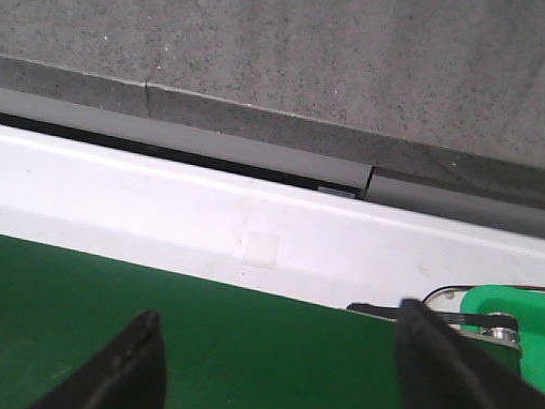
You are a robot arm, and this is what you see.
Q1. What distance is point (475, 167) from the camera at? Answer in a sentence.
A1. Point (475, 167) appears at a camera distance of 474 millimetres.

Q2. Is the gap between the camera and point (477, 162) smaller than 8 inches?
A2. No

